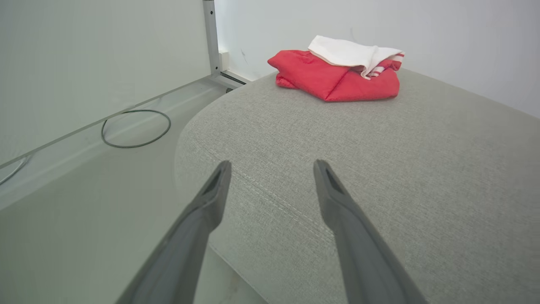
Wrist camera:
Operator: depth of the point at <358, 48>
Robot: 33.8 cm
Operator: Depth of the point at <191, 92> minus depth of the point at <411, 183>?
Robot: 73.8 cm
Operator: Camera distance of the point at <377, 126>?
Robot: 27.1 cm
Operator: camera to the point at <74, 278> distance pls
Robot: 38.2 cm
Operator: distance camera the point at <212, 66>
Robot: 93.1 cm
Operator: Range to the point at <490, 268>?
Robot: 16.2 cm
